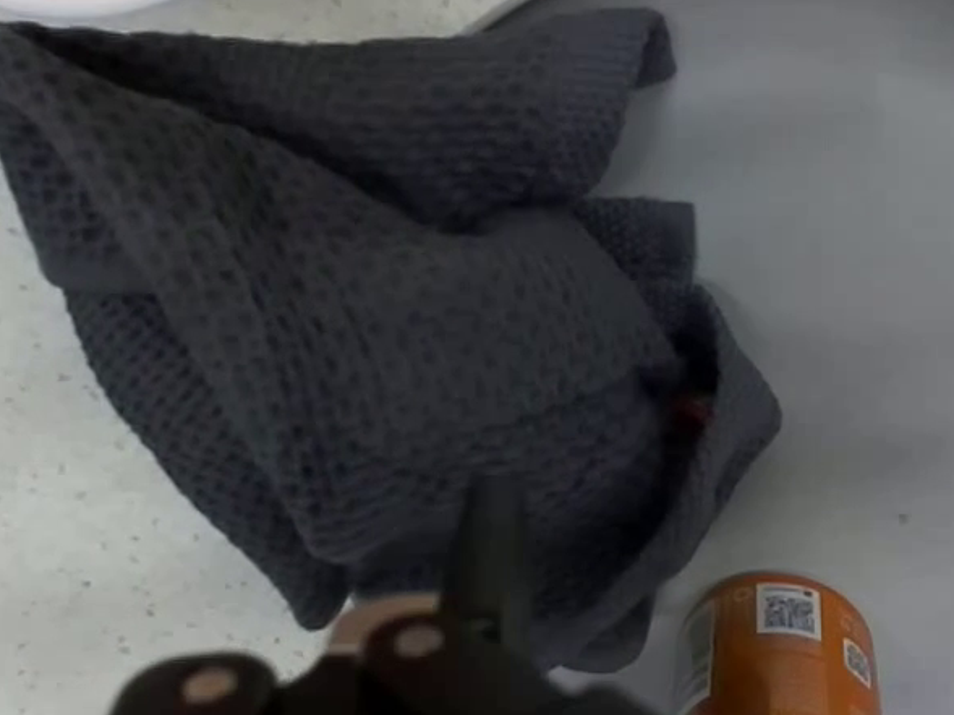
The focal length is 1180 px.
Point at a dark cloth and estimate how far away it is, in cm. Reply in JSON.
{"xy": [355, 315], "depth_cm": 22.6}
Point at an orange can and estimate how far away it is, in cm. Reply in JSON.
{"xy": [786, 688], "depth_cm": 29.9}
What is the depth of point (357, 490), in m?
0.231
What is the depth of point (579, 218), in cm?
29.8
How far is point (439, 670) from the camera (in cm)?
10.7
